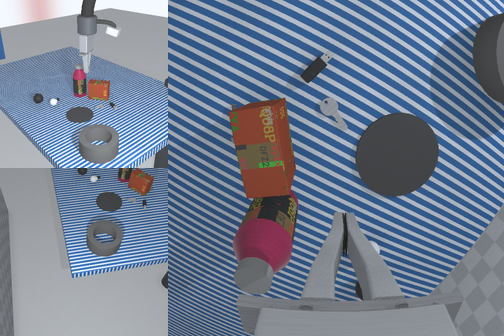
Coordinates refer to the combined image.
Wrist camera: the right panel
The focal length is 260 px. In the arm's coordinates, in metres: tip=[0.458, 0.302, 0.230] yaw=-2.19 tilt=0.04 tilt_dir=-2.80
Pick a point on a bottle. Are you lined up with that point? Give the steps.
Bottle: at (264, 241)
Going straight down, the gripper lands at: (333, 155)
Gap right in the picture ≈ -0.059 m
Gap up in the picture ≈ -0.042 m
Picture right, in the arm's axes = (cos(yaw), sin(yaw)) = (cos(-2.19), sin(-2.19)) = (-0.580, -0.814)
Picture up, in the arm's axes = (-sin(yaw), cos(yaw)) = (0.814, -0.580)
Move = gap right * picture right + gap up * picture up = -0.059 * (-0.580, -0.814) + (-0.042) * (0.814, -0.580) = (0.000, 0.072) m
New position = tip + move = (0.458, 0.302) + (0.000, 0.072) = (0.458, 0.374) m
Distance to move = sqrt(0.000^2 + 0.072^2) = 0.072 m
Lined up (within 0.02 m)? 0.072 >= 0.02, so no
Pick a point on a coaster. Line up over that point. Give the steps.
Coaster: at (397, 154)
Going straight down, the gripper lands at: (333, 155)
Gap right in the picture ≈ 0.071 m
Gap up in the picture ≈ 0.004 m
Picture right, in the arm's axes = (cos(yaw), sin(yaw)) = (cos(-2.19), sin(-2.19)) = (-0.580, -0.814)
Picture up, in the arm's axes = (-sin(yaw), cos(yaw)) = (0.814, -0.580)
Move = gap right * picture right + gap up * picture up = 0.071 * (-0.580, -0.814) + 0.004 * (0.814, -0.580) = (-0.038, -0.060) m
New position = tip + move = (0.458, 0.302) + (-0.038, -0.060) = (0.420, 0.242) m
Distance to move = sqrt((-0.038)^2 + (-0.060)^2) = 0.071 m
Lined up already (within 0.02 m)? 0.071 >= 0.02, so no
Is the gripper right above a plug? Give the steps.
Plug: at (316, 67)
Going straight down, the gripper lands at: (333, 155)
Gap right in the picture ≈ -0.020 m
Gap up in the picture ≈ 0.095 m
Picture right, in the arm's axes = (cos(yaw), sin(yaw)) = (cos(-2.19), sin(-2.19)) = (-0.580, -0.814)
Picture up, in the arm's axes = (-sin(yaw), cos(yaw)) = (0.814, -0.580)
Move = gap right * picture right + gap up * picture up = -0.020 * (-0.580, -0.814) + 0.095 * (0.814, -0.580) = (0.089, -0.039) m
New position = tip + move = (0.458, 0.302) + (0.089, -0.039) = (0.547, 0.263) m
Distance to move = sqrt(0.089^2 + (-0.039)^2) = 0.097 m
Lined up (within 0.02 m)? 0.097 >= 0.02, so no
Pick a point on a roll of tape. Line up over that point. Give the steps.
Roll of tape: at (498, 61)
Going straight down, the gripper lands at: (333, 155)
Gap right in the picture ≈ 0.163 m
Gap up in the picture ≈ 0.115 m
Picture right, in the arm's axes = (cos(yaw), sin(yaw)) = (cos(-2.19), sin(-2.19)) = (-0.580, -0.814)
Picture up, in the arm's axes = (-sin(yaw), cos(yaw)) = (0.814, -0.580)
Move = gap right * picture right + gap up * picture up = 0.163 * (-0.580, -0.814) + 0.115 * (0.814, -0.580) = (-0.001, -0.199) m
New position = tip + move = (0.458, 0.302) + (-0.001, -0.199) = (0.457, 0.103) m
Distance to move = sqrt((-0.001)^2 + (-0.199)^2) = 0.199 m
Lined up already (within 0.02 m)? 0.199 >= 0.02, so no
